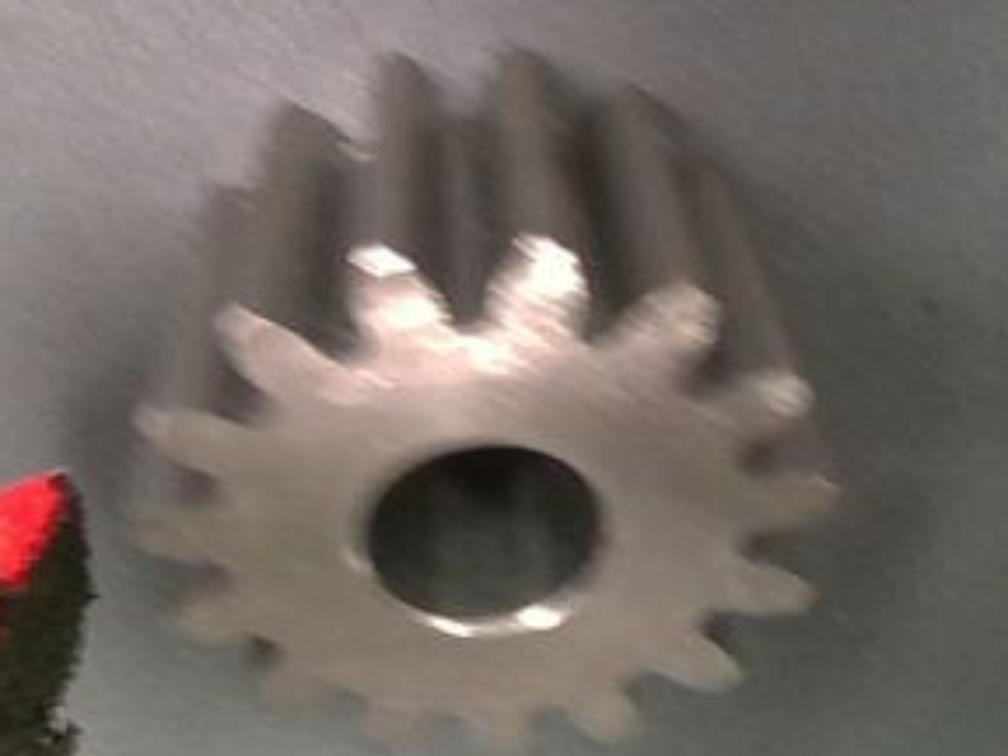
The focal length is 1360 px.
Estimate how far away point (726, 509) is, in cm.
7.9
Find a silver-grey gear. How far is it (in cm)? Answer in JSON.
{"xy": [470, 414], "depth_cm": 7.5}
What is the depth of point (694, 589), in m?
0.08
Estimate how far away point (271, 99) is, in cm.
9.2
